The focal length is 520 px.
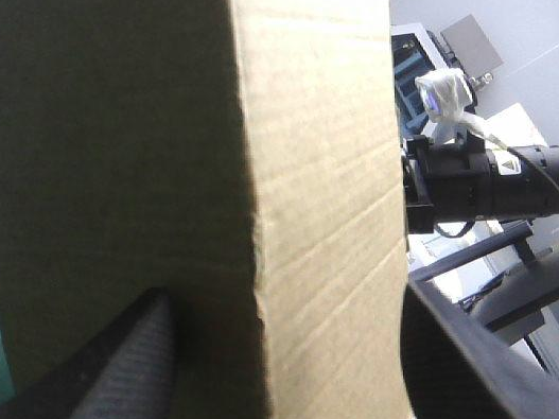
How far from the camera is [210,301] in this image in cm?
11.6

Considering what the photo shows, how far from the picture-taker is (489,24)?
2530 mm

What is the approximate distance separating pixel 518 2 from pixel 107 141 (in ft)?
9.24

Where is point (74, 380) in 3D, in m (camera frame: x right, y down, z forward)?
(-0.031, 0.025, 0.081)

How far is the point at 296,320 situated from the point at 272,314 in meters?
0.01

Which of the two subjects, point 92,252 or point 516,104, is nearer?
point 92,252

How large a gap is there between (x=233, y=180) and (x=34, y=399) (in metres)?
0.05

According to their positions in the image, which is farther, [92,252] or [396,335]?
[396,335]

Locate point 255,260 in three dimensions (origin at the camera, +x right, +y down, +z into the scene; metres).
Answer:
(-0.005, 0.011, 0.109)

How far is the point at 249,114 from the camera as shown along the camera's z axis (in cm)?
10.5

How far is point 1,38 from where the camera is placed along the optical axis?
0.418 ft

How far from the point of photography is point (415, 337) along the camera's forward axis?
0.11m

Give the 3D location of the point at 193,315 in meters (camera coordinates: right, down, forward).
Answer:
(-0.019, 0.024, 0.119)

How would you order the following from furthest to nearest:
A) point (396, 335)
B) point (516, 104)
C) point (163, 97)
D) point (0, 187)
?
point (516, 104), point (396, 335), point (0, 187), point (163, 97)

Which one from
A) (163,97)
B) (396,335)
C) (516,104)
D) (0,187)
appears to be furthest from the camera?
(516,104)

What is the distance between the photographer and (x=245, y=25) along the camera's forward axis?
103 millimetres

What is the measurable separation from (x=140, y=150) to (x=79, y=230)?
3.0 centimetres

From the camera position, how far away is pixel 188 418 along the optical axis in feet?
0.42

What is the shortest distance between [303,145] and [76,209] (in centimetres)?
5.7

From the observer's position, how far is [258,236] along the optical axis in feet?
0.36

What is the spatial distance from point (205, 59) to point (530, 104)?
2.75m

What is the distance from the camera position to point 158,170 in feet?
0.37

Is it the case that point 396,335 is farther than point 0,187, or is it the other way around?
point 396,335
